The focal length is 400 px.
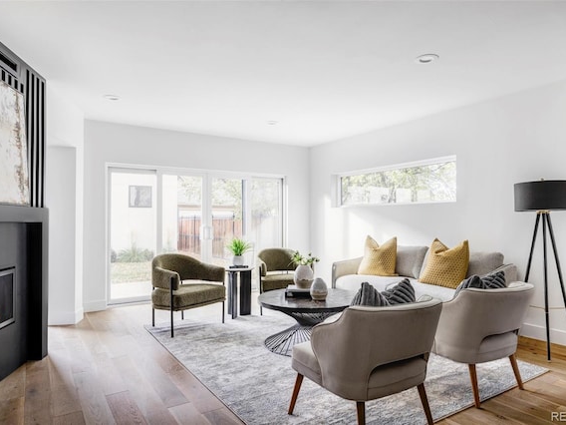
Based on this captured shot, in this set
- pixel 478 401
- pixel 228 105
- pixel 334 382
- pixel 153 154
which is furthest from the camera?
pixel 153 154

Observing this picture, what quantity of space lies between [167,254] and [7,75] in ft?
7.91

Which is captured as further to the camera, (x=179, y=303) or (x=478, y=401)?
(x=179, y=303)

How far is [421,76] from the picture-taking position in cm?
375

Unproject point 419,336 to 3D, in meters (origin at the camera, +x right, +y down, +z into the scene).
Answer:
(0.73, 0.66, 2.13)

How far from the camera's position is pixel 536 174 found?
4.06 meters

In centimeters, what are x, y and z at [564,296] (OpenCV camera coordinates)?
(260, 78, 363)

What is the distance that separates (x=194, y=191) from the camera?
6.32 meters

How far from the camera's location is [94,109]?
4.92m

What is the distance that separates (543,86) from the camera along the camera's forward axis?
13.1 feet

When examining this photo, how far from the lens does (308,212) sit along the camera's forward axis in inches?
289

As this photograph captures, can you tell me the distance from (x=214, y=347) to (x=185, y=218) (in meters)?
2.79

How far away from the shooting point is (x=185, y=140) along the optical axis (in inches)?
243

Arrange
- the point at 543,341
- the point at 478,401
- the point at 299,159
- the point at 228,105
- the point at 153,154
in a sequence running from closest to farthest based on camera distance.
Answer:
the point at 478,401 → the point at 543,341 → the point at 228,105 → the point at 153,154 → the point at 299,159

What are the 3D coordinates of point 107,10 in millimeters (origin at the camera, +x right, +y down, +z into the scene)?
(-1122, -1290, 2617)

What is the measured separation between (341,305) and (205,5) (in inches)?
97.4

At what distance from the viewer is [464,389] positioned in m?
2.81

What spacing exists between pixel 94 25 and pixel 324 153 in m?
4.65

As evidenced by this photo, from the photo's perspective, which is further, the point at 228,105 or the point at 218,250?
the point at 218,250

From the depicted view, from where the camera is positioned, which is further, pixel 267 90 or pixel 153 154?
pixel 153 154

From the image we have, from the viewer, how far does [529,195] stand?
11.7ft

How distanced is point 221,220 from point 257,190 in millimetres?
883

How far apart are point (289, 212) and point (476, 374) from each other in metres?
4.65
